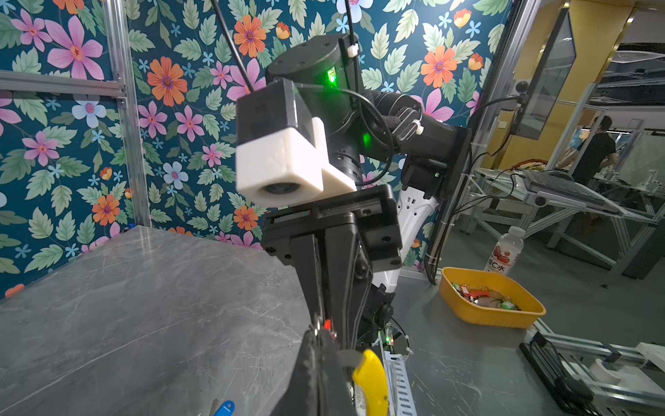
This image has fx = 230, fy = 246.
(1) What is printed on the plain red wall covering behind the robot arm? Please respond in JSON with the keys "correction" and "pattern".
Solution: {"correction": "The wall covering is not plain red; it has a dark blue background with a pattern.", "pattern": "flowers and leaves"}
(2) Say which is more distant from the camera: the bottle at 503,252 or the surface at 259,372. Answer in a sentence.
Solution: The bottle at 503,252, it's more distant.
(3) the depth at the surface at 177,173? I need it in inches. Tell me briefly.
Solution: Depth: 30.9in.
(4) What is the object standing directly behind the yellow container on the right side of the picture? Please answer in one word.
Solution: Bottle
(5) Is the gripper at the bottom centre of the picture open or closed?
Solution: The gripper appears to be closed.
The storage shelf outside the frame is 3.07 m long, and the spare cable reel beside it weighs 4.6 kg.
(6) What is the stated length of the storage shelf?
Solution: The storage shelf is stated to be 3.07 m long.
